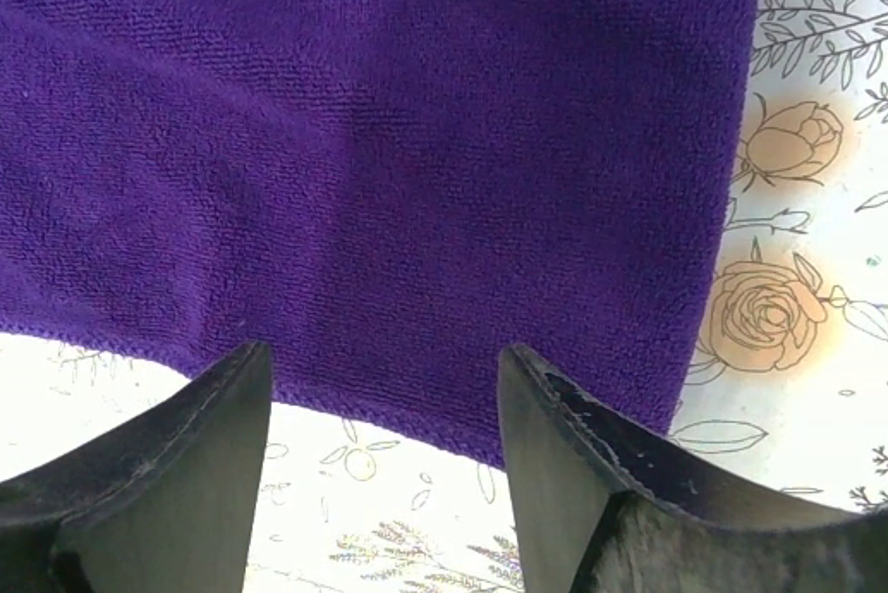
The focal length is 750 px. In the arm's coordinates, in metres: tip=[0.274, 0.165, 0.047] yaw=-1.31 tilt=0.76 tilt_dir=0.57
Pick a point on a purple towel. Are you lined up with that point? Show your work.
Purple towel: at (164, 105)
Where the gripper would land if lowered vertically: (421, 321)
Error right in the image ≈ -0.067 m
Error up in the image ≈ 0.052 m
Image right, in the arm's axes = (cos(yaw), sin(yaw)) = (cos(-1.31), sin(-1.31)) = (0.258, -0.966)
Image up, in the arm's axes = (-sin(yaw), cos(yaw)) = (0.966, 0.258)
Move = error right × image right + error up × image up = -0.067 × (0.258, -0.966) + 0.052 × (0.966, 0.258) = (0.033, 0.078) m
New position = tip + move = (0.274, 0.165) + (0.033, 0.078) = (0.307, 0.243) m
Length of the move = √(0.033² + 0.078²) = 0.085 m
Lined up (within 0.02 m)? 0.085 ≥ 0.02, so no
